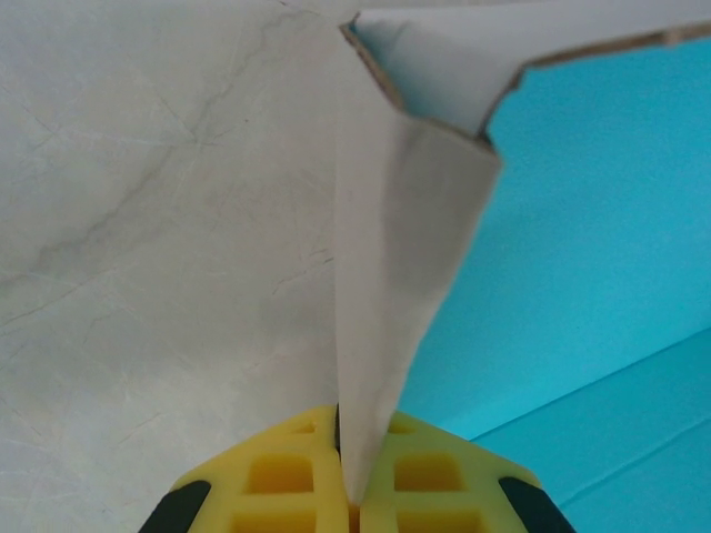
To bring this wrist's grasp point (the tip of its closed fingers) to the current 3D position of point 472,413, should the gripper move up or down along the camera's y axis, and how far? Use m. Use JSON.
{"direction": "down", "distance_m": 0.020}

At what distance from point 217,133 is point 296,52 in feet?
0.157

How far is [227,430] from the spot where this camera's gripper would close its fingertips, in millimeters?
86

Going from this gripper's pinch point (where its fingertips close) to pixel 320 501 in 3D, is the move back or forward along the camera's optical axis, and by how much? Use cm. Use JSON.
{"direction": "back", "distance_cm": 3.6}

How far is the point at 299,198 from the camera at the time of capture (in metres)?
0.174

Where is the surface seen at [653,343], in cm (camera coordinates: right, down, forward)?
(12.9, 3.2, 18.3)

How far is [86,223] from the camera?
0.537ft

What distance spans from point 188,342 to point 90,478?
0.058 meters

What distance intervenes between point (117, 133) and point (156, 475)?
13.0 centimetres

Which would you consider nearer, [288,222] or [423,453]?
[423,453]

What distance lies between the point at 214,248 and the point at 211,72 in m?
0.072

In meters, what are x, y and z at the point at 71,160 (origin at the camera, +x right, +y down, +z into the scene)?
(-0.106, -0.041, 0.166)

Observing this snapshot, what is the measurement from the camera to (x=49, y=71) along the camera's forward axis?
168 mm

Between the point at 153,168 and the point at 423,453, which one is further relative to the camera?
the point at 153,168

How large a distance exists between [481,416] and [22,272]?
0.179 m

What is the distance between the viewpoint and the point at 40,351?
157 mm

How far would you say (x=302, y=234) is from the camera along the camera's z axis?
0.566ft

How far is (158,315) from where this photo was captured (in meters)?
0.163

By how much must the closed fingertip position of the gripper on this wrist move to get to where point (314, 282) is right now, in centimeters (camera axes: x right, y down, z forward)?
(-1.4, -2.9, 7.8)

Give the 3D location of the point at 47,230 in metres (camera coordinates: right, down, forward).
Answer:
(-0.113, -0.014, 0.162)

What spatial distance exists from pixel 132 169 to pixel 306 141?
68 mm

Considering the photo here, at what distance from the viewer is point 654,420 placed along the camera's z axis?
17.1 cm

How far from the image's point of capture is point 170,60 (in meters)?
0.174

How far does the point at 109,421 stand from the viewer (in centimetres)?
15.7
